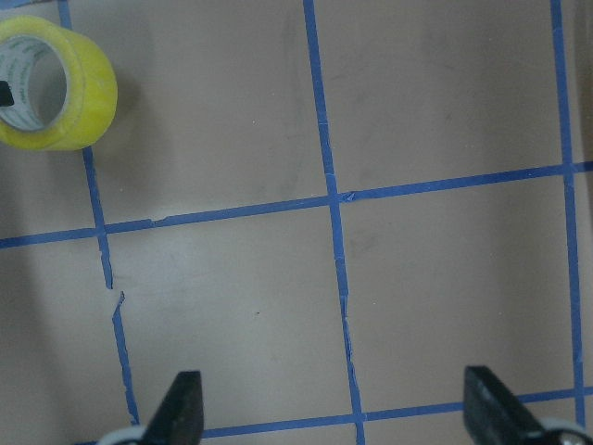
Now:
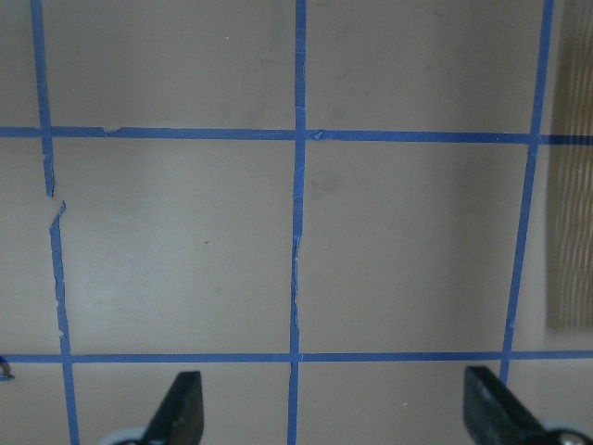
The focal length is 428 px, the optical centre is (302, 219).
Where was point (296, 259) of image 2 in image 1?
[345, 318]
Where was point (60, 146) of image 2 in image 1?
[114, 242]
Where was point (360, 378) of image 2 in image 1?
[429, 432]
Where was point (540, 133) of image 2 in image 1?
[573, 161]
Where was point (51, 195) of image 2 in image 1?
[110, 287]
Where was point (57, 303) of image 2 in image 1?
[125, 388]
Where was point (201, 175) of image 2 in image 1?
[245, 250]
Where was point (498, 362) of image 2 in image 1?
[572, 399]
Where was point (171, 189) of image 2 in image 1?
[219, 267]
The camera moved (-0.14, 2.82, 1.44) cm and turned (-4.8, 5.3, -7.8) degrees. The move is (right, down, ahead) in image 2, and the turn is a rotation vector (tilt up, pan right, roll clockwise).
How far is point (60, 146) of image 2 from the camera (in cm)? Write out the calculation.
In image 1: (114, 242)
Lens distortion: small
Corrected for the turn = (114, 242) rotated by (4.8, -5.3, 7.8) degrees = (65, 177)
Disparity in y = 177 − 146 = 31 px
Pixels from centre = 177 − 219 = -42 px
Depth = (focal length × move down − pixels from centre × move ahead) / disparity = (428 × 2.82 − (-42) × 1.44) / 31 = (1206.96 − (-60.48)) / 31 = 1267.44 / 31 = 40.9 cm
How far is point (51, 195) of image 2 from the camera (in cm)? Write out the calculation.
In image 1: (110, 287)
Lens distortion: small
Corrected for the turn = (110, 287) rotated by (4.8, -5.3, 7.8) degrees = (57, 223)
Disparity in y = 223 − 195 = 28 px
Pixels from centre = 223 − 219 = 4 px
Depth = (focal length × move down − pixels from centre × move ahead) / disparity = (428 × 2.82 − 4 × 1.44) / 28 = (1206.96 − 5.76) / 28 = 1201.2 / 28 = 42.9 cm
